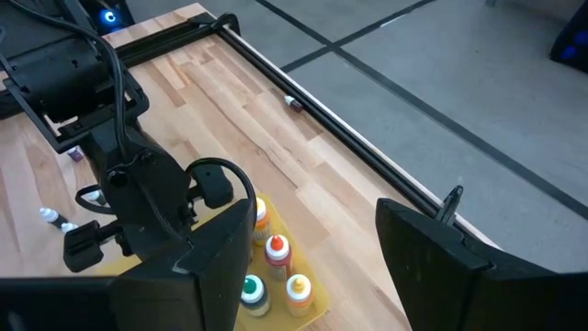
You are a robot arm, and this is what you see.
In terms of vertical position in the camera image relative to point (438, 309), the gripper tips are further up.
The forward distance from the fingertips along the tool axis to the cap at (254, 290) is 0.16 meters.
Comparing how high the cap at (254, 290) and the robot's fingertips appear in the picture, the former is lower.
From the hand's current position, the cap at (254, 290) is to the left.
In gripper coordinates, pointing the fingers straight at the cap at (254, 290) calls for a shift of 0.05 meters to the left and 0.19 meters down.
